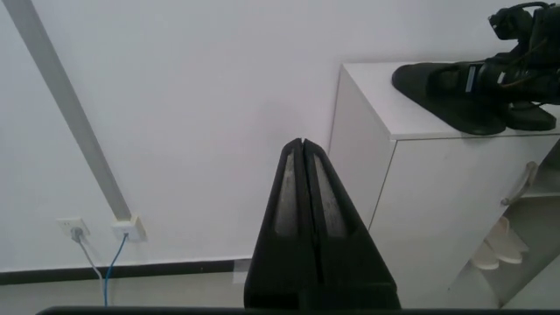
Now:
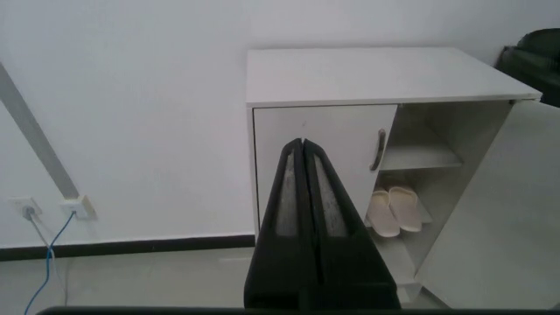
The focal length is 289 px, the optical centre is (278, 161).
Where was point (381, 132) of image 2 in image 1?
[531, 165]
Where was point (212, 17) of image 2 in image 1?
[306, 27]
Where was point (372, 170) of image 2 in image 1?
[504, 204]
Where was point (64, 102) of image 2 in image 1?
[129, 120]
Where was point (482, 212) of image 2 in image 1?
out of view
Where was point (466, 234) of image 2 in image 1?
out of view
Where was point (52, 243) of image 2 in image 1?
[100, 265]
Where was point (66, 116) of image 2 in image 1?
[130, 135]
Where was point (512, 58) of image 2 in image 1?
out of view
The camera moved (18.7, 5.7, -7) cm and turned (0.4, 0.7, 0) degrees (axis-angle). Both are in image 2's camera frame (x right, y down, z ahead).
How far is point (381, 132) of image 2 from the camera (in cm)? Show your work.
In image 1: (531, 165)
Lens distortion: small
Corrected for the turn = (531, 165) rotated by (-0.4, -0.7, 0) degrees = (525, 167)
Parallax in x = 525 − 381 = 144 px
Pixels from centre = 525 − 278 = 247 px
Depth = (focal length × move right − pixels from centre × move ahead) ÷ parallax = (289 × 18.7 − 247 × (-7)) ÷ 144 = (5404.3 − (-1729)) ÷ 144 = 7133.3 ÷ 144 = 49.5 cm
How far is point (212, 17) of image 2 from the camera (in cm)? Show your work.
In image 1: (306, 27)
Lens distortion: small
Corrected for the turn = (306, 27) rotated by (-0.4, -0.7, 0) degrees = (302, 30)
Parallax in x = 302 − 212 = 90 px
Pixels from centre = 302 − 278 = 24 px
Depth = (focal length × move right − pixels from centre × move ahead) ÷ parallax = (289 × 18.7 − 24 × (-7)) ÷ 90 = (5404.3 − (-168)) ÷ 90 = 5572.3 ÷ 90 = 61.9 cm
